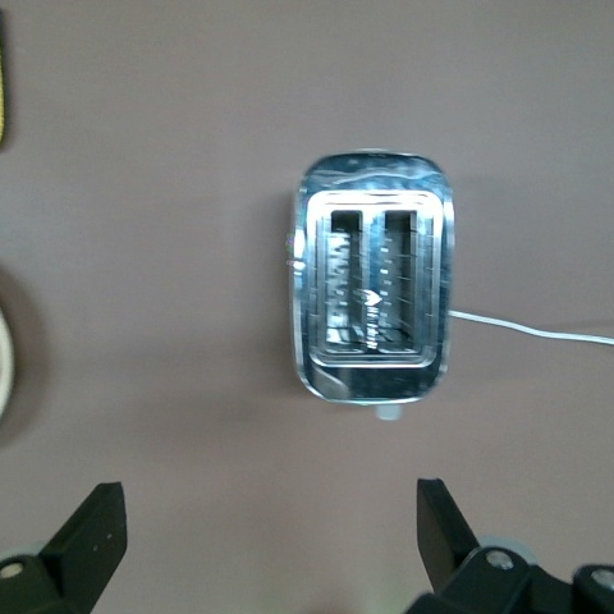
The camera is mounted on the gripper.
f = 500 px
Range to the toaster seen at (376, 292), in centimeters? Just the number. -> 48.3
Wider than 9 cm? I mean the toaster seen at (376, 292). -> yes
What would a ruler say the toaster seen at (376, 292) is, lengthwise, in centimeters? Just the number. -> 24.8
